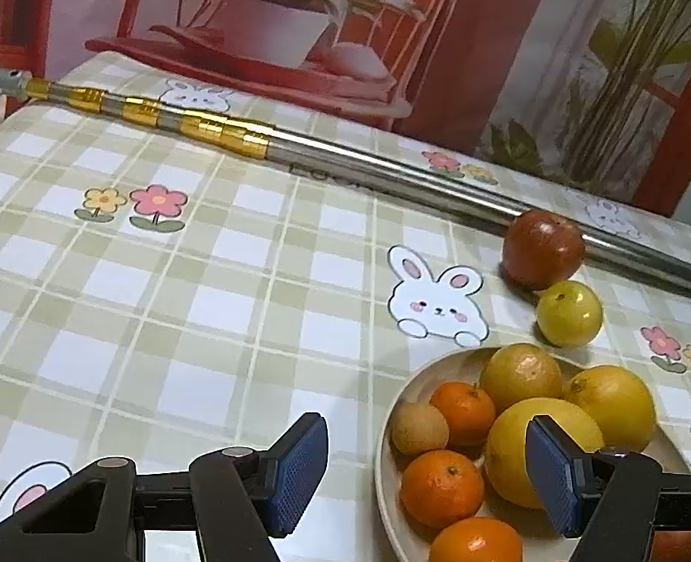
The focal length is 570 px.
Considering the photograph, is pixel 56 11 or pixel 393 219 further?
pixel 56 11

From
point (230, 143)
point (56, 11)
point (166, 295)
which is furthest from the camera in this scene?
point (56, 11)

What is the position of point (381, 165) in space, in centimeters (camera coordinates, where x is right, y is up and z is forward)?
(2.9, 9.6, 46.7)

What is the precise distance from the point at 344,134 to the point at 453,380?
1.116 feet

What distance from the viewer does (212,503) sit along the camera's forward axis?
0.276ft

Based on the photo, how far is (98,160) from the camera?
0.41 metres

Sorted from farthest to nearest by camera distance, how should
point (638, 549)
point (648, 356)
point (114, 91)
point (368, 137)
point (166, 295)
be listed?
point (368, 137) > point (114, 91) > point (648, 356) > point (166, 295) > point (638, 549)

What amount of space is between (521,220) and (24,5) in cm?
71.4

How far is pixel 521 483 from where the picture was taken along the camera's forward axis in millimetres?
241

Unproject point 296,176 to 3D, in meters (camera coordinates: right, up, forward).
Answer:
(-0.041, 0.086, 0.467)

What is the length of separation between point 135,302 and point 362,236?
0.18 m

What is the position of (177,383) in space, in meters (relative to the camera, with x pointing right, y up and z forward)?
(-0.086, -0.051, 0.277)

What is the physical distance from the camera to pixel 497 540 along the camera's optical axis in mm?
210

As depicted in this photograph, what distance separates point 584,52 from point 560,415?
65.1 centimetres

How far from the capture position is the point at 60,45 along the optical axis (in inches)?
26.69

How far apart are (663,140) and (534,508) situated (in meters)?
0.76

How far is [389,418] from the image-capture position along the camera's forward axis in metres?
0.26

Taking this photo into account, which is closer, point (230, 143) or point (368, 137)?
point (230, 143)

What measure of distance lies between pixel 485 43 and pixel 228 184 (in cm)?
47.0

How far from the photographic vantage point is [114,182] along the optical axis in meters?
0.39

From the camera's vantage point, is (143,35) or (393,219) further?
(143,35)

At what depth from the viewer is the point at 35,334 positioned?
0.27 m

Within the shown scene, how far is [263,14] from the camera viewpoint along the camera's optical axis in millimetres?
681
